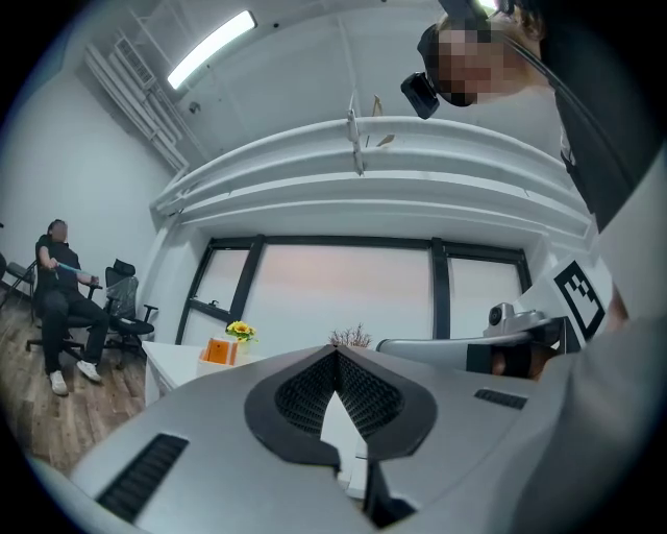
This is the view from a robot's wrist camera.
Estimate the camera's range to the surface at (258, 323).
131.6 centimeters

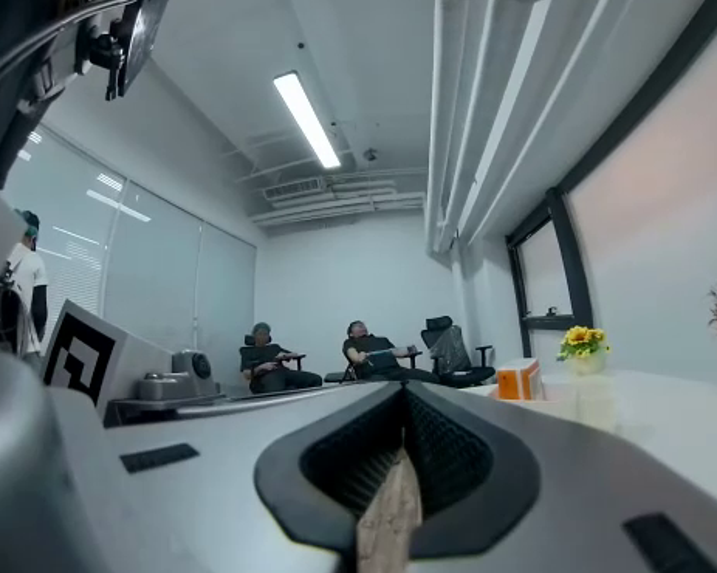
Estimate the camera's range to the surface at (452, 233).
245.6 centimeters

